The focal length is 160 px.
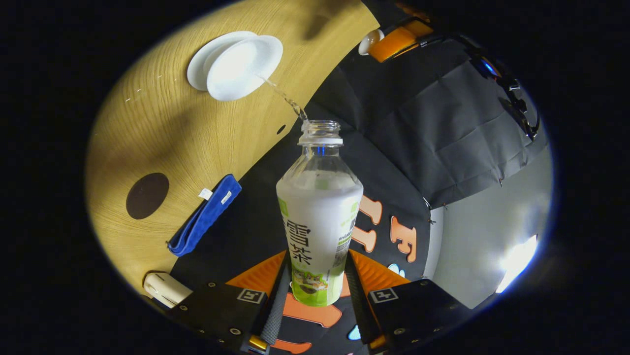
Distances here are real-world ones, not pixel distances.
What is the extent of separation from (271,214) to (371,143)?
2.436 feet

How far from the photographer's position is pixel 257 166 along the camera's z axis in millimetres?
577

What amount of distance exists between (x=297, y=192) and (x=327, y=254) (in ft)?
0.179

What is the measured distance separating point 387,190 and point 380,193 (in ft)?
0.218

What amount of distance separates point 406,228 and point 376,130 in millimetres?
696

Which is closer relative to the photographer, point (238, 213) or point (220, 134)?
point (220, 134)

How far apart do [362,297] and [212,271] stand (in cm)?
48.6

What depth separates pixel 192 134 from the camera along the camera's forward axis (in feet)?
0.512

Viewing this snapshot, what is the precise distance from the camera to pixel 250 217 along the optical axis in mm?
468

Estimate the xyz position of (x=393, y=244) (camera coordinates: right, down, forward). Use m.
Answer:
(0.400, 0.369, 0.687)

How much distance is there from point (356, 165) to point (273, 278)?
2.491ft

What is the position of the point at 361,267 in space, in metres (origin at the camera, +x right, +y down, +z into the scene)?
(0.035, 0.075, 0.101)

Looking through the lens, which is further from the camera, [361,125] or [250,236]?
[361,125]

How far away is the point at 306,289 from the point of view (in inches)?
4.50

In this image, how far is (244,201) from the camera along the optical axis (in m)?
0.490

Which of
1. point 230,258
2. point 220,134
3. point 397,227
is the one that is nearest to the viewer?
point 220,134

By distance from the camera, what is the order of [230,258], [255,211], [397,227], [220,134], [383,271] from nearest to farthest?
1. [383,271]
2. [220,134]
3. [230,258]
4. [255,211]
5. [397,227]

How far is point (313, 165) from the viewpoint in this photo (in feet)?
0.308

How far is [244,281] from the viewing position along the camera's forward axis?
0.077 m

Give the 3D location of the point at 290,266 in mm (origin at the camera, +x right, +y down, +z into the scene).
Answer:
(-24, 86, 120)

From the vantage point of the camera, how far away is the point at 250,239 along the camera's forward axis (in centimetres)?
43.0

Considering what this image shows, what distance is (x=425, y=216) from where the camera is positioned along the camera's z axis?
3.211 ft
